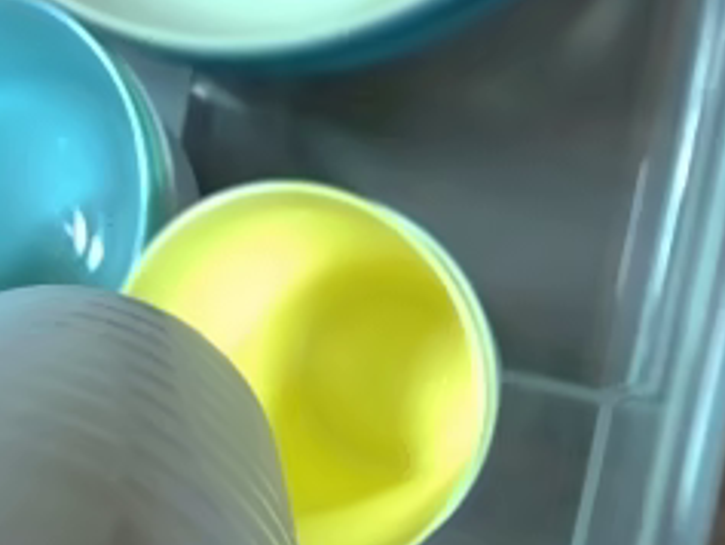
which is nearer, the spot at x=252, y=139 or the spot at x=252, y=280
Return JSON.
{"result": "spot at x=252, y=280"}

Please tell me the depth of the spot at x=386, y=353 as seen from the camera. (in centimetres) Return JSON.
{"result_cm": 26.2}

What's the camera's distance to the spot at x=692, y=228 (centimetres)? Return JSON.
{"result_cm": 27.5}

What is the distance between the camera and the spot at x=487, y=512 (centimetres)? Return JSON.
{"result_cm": 28.4}

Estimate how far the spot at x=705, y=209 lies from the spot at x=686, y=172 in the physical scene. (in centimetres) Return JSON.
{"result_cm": 1.1}

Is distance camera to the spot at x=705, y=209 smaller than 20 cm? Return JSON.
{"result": false}

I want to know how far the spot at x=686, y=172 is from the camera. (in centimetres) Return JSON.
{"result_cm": 27.7}

